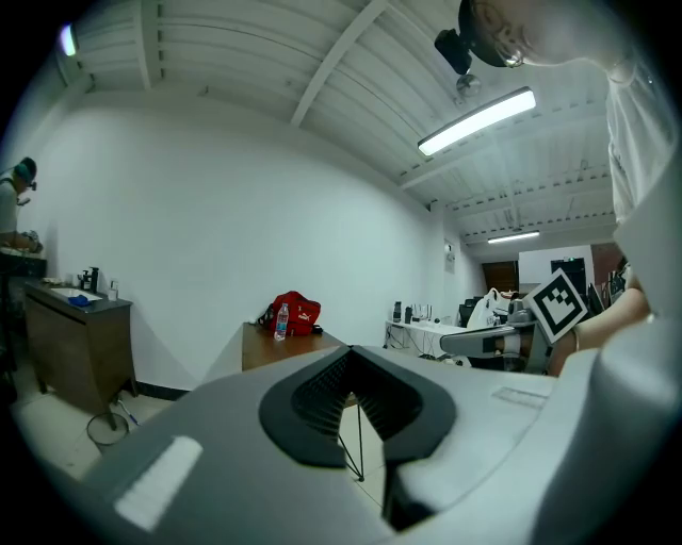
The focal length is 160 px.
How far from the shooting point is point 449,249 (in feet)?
8.368

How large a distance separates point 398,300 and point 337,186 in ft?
5.025

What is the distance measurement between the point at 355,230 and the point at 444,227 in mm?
1907

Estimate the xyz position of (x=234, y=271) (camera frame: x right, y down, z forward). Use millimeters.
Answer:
(-782, 2, 1038)

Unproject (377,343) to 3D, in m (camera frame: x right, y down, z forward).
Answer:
(0.402, 0.833, 1.755)

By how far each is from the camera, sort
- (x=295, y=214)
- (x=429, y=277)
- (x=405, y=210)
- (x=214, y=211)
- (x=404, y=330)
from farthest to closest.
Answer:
(x=429, y=277) > (x=405, y=210) > (x=404, y=330) > (x=295, y=214) > (x=214, y=211)

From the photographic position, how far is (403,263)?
2079 mm

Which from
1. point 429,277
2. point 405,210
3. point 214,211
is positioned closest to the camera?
point 214,211

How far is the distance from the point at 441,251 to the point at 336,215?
6.347ft

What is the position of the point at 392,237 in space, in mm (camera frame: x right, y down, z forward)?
(635, -435, 1988)

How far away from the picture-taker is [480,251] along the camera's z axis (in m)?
3.827

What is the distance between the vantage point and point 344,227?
1583mm

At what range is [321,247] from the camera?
1429 millimetres

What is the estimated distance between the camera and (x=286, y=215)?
1.264 meters

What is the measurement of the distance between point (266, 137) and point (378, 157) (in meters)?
1.412

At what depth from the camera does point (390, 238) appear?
1958 millimetres

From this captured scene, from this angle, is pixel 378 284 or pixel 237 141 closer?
pixel 237 141

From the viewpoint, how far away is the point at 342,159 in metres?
1.626

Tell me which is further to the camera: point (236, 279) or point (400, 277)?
point (400, 277)

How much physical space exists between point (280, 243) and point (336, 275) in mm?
573

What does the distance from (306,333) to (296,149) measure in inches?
65.55

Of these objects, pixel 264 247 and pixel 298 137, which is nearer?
pixel 264 247

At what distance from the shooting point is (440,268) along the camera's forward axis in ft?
7.819
